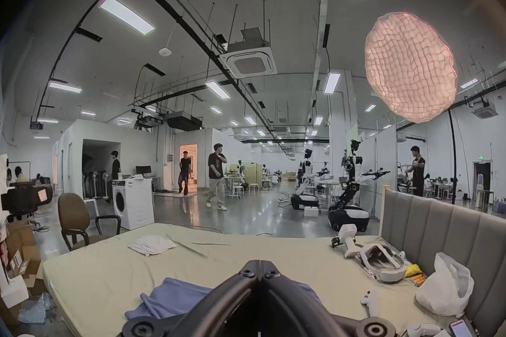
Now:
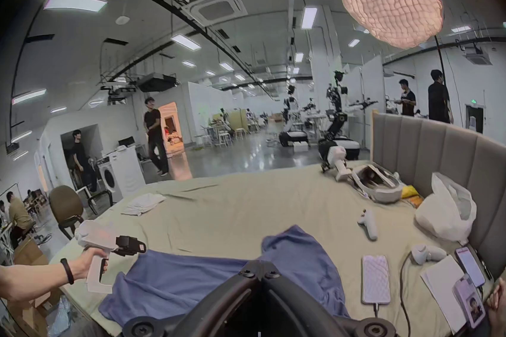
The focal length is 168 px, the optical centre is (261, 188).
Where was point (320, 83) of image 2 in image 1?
[336, 148]
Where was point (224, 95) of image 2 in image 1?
[243, 147]
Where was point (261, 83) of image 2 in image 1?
[280, 141]
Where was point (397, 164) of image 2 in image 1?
[404, 242]
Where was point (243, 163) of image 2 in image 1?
[252, 218]
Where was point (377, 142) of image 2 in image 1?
[386, 218]
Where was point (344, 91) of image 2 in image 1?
[359, 161]
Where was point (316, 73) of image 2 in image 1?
[333, 137]
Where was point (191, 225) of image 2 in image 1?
[200, 282]
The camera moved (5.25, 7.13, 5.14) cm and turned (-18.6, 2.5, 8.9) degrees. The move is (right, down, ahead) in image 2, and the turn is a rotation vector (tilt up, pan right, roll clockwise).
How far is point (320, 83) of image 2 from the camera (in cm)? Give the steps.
In image 1: (336, 148)
Lens distortion: too large to triangulate
Depth ≈ 492.7 cm
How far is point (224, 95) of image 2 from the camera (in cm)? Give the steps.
In image 1: (243, 147)
Lens distortion: too large to triangulate
Depth ≈ 705.9 cm
